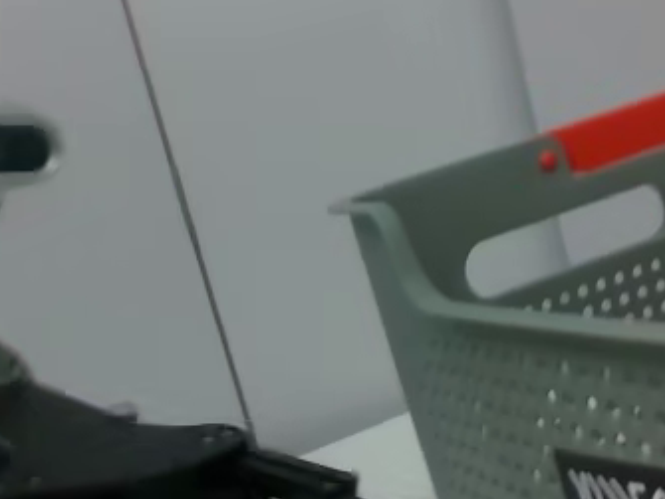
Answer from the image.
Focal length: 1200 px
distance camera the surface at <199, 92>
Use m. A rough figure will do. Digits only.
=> 0.84
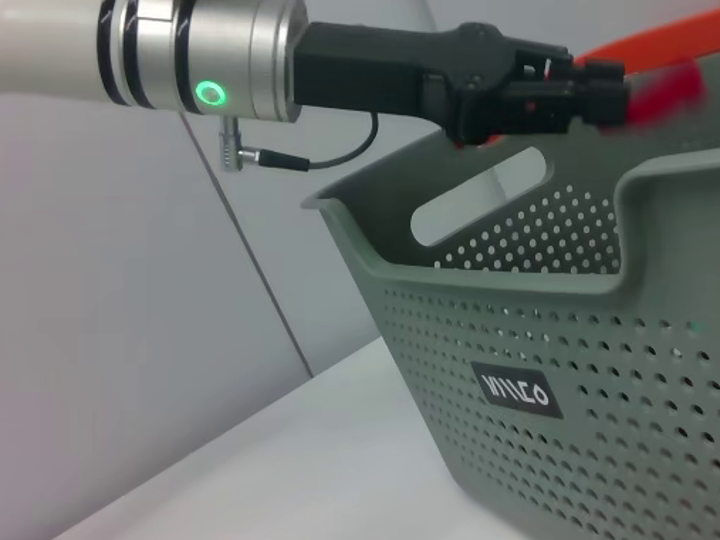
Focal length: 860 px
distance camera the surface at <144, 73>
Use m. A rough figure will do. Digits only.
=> 0.43
